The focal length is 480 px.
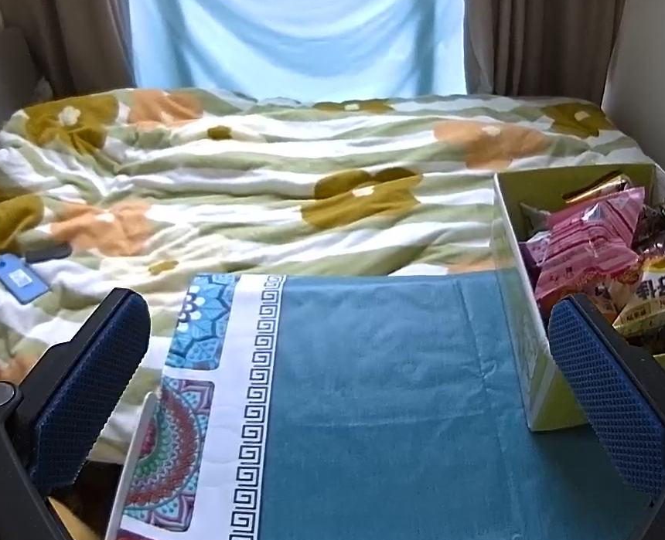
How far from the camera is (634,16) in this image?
1.19 m

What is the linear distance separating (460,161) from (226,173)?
58.7cm

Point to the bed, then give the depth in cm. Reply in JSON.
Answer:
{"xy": [237, 189], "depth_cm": 112.6}

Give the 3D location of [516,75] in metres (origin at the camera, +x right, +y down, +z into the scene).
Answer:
(0.660, -0.672, 1.502)

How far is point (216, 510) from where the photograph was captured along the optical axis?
40.7cm

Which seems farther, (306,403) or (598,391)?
(306,403)

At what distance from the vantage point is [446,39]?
1.59 meters

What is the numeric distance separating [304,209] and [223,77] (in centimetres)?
90.8

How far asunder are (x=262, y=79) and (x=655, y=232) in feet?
4.98

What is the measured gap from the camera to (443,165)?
1.13 meters

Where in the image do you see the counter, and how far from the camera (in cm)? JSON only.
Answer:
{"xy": [391, 429], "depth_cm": 46.7}

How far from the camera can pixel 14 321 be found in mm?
801

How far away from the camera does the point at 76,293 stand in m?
0.88

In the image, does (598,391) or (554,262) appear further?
(554,262)

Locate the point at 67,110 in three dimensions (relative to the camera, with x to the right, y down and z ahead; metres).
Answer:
(-0.804, -0.435, 1.213)

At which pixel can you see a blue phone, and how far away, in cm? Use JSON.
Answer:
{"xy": [18, 280], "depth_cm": 86.4}

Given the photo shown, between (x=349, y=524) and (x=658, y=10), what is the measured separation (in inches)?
60.74

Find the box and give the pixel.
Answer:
(546, 367)

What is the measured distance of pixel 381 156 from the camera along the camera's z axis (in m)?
1.16

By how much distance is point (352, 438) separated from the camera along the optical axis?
1.520 feet

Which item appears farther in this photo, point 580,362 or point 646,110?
point 646,110
